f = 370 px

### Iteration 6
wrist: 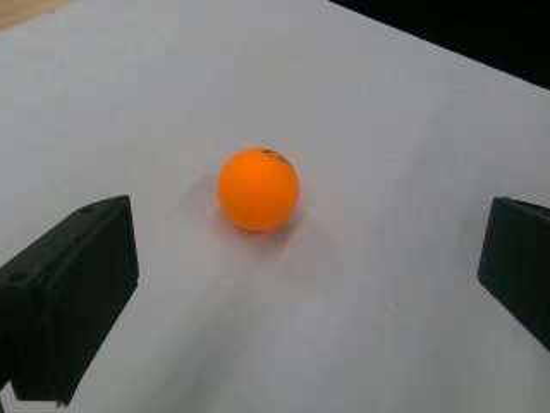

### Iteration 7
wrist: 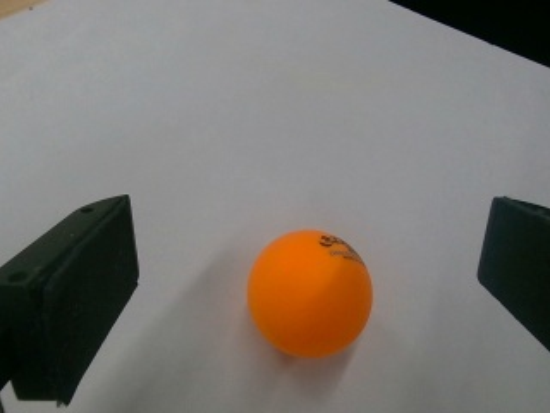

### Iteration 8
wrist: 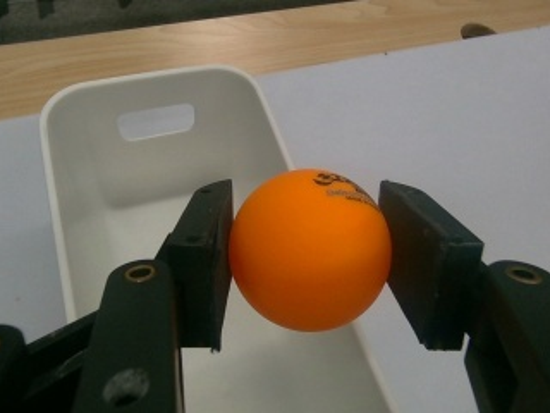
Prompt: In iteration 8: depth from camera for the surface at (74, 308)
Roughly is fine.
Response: 0.12 m.

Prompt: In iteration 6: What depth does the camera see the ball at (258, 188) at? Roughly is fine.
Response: 0.17 m.

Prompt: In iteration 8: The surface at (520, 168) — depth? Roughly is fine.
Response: 0.31 m.

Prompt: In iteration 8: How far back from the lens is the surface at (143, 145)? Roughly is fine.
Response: 0.21 m.

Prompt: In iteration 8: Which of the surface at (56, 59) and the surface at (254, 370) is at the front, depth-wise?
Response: The surface at (254, 370).

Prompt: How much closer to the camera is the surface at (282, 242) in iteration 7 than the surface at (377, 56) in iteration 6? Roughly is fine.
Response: 0.20 m.

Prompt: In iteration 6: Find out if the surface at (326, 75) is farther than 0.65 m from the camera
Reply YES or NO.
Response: NO.

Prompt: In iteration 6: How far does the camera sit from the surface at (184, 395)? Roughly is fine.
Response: 0.14 m.

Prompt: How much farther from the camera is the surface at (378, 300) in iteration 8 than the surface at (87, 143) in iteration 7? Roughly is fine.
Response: 0.08 m.

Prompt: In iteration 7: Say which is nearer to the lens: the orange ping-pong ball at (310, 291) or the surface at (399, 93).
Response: The orange ping-pong ball at (310, 291).

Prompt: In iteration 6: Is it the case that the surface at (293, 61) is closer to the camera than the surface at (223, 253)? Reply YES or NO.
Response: NO.

